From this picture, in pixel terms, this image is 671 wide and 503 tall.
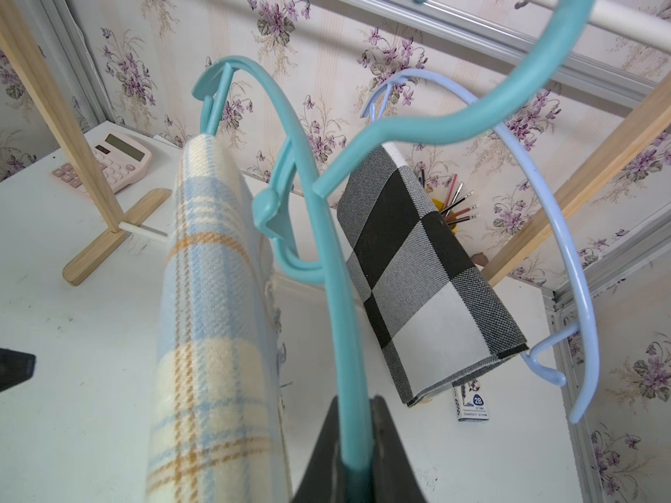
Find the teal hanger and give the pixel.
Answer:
(341,304)

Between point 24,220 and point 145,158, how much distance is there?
8.30 inches

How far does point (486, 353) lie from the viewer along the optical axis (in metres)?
0.25

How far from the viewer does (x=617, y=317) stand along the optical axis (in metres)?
0.53

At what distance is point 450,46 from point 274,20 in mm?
298

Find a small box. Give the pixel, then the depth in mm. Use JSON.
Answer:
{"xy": [475, 403], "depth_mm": 450}

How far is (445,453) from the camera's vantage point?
413 mm

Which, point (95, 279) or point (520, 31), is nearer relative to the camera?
point (520, 31)

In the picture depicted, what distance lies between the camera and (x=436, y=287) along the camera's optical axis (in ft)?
1.00

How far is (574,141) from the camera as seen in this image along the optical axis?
457 mm

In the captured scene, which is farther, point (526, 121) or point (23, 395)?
point (526, 121)

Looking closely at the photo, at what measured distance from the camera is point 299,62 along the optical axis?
0.52 metres

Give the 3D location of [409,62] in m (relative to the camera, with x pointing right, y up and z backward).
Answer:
(0.125, 0.295, -0.463)

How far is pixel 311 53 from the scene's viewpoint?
0.50m

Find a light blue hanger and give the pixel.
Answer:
[566,244]

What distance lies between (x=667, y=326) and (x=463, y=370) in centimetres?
46.5

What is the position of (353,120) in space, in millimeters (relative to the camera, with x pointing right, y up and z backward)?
(39, 243, -557)

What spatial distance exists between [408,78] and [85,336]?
62.4cm

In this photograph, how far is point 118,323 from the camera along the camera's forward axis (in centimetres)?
44.4

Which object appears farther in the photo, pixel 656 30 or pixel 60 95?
pixel 60 95
